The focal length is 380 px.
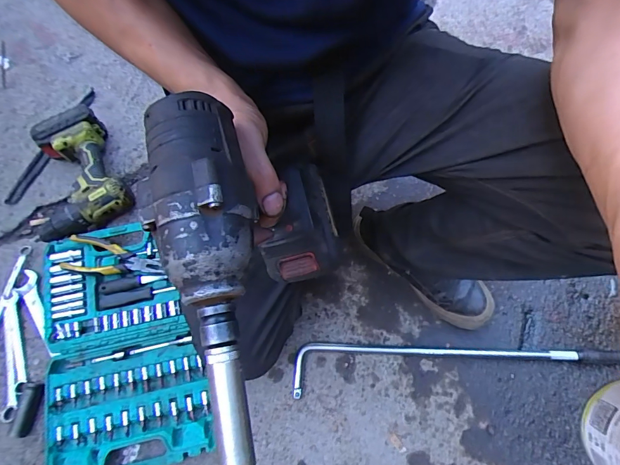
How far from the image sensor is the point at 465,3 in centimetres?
95.7

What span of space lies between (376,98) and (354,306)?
1.247 feet

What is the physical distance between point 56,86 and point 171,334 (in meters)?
0.659

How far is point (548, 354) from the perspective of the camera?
66.0 centimetres

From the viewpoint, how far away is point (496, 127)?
34.8 cm

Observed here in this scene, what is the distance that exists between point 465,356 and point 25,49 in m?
1.174

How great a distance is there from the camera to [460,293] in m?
0.645

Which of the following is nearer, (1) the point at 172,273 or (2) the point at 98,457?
(1) the point at 172,273

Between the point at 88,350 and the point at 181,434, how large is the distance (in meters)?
0.199

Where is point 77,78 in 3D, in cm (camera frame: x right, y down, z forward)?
(-53.3, -35.3, 86.7)

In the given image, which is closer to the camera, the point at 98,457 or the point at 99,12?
the point at 99,12

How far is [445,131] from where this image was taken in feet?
1.234

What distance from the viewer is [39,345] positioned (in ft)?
2.093

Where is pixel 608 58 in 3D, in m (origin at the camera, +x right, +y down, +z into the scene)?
(0.181, -0.105, 0.229)

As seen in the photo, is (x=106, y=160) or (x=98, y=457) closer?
(x=98, y=457)

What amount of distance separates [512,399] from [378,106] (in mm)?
544

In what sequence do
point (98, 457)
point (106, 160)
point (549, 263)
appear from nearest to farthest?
point (549, 263) → point (98, 457) → point (106, 160)

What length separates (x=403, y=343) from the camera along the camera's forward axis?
0.661m

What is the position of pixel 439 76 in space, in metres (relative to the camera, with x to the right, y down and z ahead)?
(0.133, -0.160, 0.388)

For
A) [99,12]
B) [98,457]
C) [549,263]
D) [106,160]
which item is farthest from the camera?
[106,160]

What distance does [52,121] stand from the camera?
2.396 feet

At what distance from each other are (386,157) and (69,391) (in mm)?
580

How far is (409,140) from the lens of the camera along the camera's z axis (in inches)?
15.77
